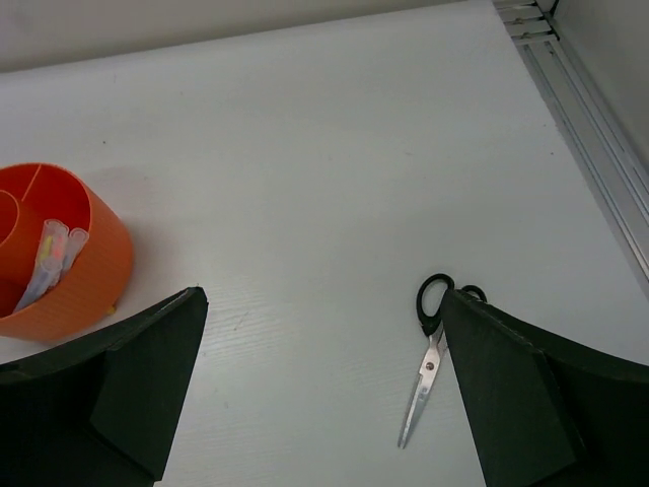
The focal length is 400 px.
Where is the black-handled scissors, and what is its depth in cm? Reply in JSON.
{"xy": [431, 324], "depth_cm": 36.5}
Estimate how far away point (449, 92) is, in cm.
48.5
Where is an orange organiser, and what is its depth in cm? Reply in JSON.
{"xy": [37, 192], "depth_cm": 35.6}
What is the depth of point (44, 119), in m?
0.502
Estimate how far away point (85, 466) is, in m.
0.077
